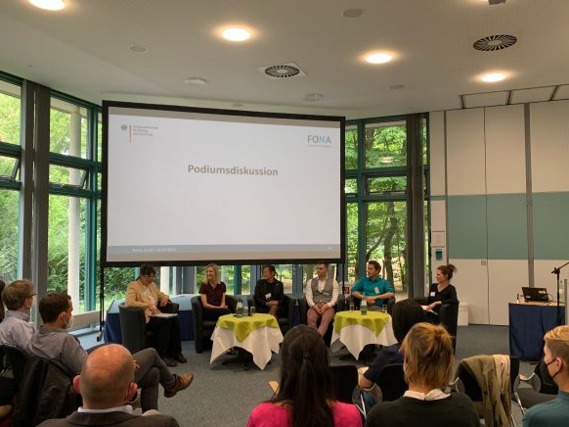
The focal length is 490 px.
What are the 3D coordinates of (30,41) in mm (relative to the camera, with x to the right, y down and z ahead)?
(-2858, -1931, 5530)

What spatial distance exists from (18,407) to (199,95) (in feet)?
18.0

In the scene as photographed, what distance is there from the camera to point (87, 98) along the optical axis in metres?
7.80

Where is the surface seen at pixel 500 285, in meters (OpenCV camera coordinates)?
(3.82, 1.27, 8.56)

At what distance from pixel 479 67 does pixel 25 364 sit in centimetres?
622

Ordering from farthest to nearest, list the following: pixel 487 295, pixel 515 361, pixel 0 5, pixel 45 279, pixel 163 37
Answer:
pixel 487 295
pixel 45 279
pixel 163 37
pixel 0 5
pixel 515 361

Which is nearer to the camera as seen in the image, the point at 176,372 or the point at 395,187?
the point at 176,372

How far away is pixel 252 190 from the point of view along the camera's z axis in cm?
596

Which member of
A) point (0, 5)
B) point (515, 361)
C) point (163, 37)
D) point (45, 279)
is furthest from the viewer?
point (45, 279)

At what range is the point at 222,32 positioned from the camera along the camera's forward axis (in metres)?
5.40

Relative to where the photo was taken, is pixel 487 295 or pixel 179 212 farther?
pixel 487 295

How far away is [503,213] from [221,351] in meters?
5.73

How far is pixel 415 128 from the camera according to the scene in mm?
9096

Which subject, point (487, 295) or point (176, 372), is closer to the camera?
point (176, 372)

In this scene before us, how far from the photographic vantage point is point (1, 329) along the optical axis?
3.50 meters

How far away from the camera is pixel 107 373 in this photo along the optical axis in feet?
5.88

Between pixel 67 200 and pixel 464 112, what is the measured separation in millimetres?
7033

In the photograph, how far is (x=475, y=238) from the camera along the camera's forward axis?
876cm

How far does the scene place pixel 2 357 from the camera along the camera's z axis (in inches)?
153

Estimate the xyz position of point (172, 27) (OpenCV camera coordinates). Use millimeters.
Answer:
(-1195, -1977, 5241)

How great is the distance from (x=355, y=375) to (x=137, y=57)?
4.78 meters

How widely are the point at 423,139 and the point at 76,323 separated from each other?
6.87 m

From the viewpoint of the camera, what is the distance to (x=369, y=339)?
5802 millimetres
